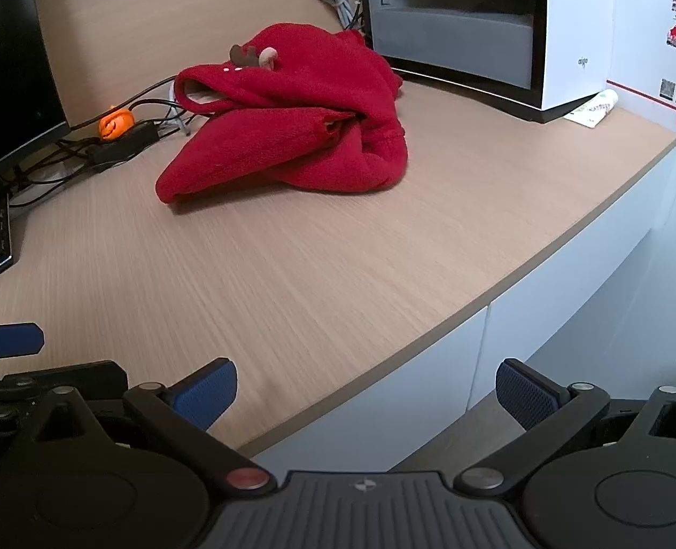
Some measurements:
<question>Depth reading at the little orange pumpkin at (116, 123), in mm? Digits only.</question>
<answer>484</answer>
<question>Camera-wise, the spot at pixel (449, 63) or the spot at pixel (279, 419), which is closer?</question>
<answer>spot at pixel (279, 419)</answer>
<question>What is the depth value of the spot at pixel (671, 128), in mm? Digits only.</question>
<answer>382</answer>
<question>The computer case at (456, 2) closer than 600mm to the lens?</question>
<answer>Yes</answer>
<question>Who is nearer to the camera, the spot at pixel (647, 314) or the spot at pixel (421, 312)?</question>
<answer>spot at pixel (421, 312)</answer>
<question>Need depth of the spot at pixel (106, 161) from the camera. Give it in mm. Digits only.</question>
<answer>489</answer>
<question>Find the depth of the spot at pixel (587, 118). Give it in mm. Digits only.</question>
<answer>404</answer>
